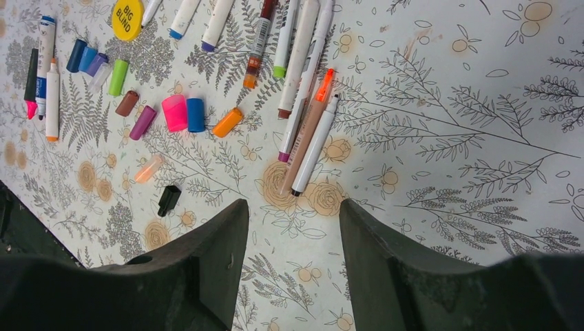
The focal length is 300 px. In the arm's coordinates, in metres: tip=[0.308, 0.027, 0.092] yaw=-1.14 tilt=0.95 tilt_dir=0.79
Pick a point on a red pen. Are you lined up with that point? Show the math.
Red pen: pixel (262, 29)
Spot straight below the gripper: (346, 191)
Gap right in the image ≈ -0.069 m
Gap up in the image ≈ 0.135 m
Image right, in the arm's axes = (cos(yaw), sin(yaw)) = (cos(-1.14), sin(-1.14)) = (0.418, -0.909)
Image up, in the arm's axes = (-sin(yaw), cos(yaw)) = (0.909, 0.418)
Move = gap right * image right + gap up * image up = -0.069 * (0.418, -0.909) + 0.135 * (0.909, 0.418) = (0.094, 0.119) m
Target = tip + move = (0.308, 0.027) + (0.094, 0.119) = (0.402, 0.146) m
Length of the move = sqrt(0.094^2 + 0.119^2) = 0.152 m
Lined up (within 0.02 m)? 0.152 >= 0.02, so no
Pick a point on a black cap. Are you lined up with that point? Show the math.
Black cap: pixel (171, 193)
Spot straight below the gripper: (346, 191)
Gap right in the image ≈ -0.178 m
Gap up in the image ≈ -0.007 m
Image right, in the arm's axes = (cos(yaw), sin(yaw)) = (cos(-1.14), sin(-1.14)) = (0.418, -0.909)
Image up, in the arm's axes = (-sin(yaw), cos(yaw)) = (0.909, 0.418)
Move = gap right * image right + gap up * image up = -0.178 * (0.418, -0.909) + (-0.007) * (0.909, 0.418) = (-0.081, 0.159) m
Target = tip + move = (0.308, 0.027) + (-0.081, 0.159) = (0.227, 0.186) m
Length of the move = sqrt((-0.081)^2 + 0.159^2) = 0.178 m
Lined up (within 0.02 m)? 0.178 >= 0.02, so no
